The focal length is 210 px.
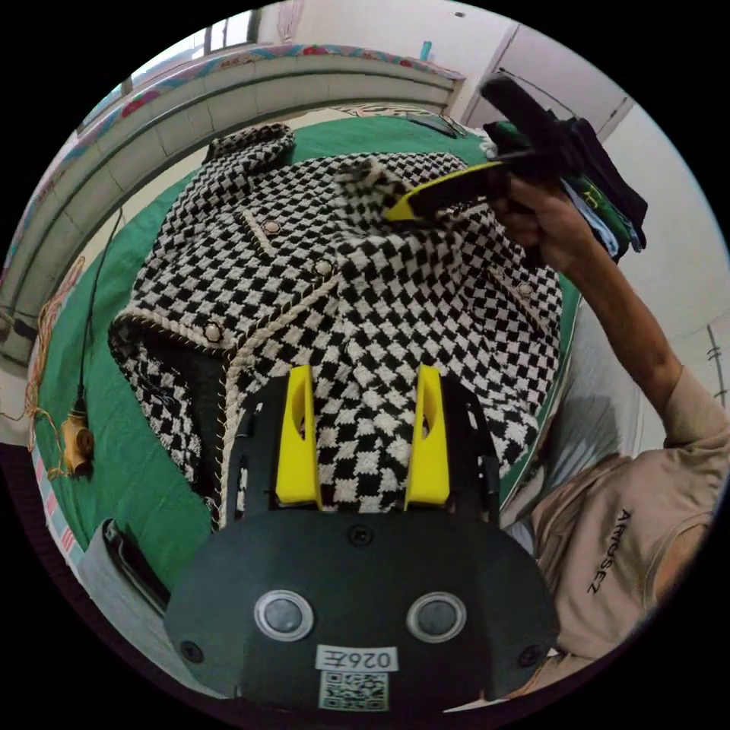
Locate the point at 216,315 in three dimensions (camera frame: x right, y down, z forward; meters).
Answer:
(-0.166, -0.062, 0.197)

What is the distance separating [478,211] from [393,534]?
0.371m

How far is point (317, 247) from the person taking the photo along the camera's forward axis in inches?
9.12

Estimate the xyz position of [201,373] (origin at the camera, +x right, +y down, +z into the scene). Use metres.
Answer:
(-0.179, 0.002, 0.190)

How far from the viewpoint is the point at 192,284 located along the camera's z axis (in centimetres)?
19.3

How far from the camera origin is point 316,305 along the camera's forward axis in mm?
207

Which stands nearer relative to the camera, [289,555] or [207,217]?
[289,555]

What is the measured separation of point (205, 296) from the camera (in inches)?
7.75

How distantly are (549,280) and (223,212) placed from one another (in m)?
0.523

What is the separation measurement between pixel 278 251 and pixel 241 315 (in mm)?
92

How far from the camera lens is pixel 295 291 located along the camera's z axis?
215 mm

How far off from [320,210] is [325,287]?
0.145 meters

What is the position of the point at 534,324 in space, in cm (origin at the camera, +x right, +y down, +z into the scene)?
(23.3, -6.6, 24.0)

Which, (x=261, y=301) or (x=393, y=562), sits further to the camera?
(x=261, y=301)

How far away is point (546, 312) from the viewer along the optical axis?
0.248 m

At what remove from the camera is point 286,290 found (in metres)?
0.214

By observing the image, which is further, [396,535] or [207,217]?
[207,217]

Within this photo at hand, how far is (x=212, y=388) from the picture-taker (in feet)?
0.616

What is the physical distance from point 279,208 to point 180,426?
0.307 metres

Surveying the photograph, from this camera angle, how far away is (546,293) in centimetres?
25.6

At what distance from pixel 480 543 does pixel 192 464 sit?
231 millimetres
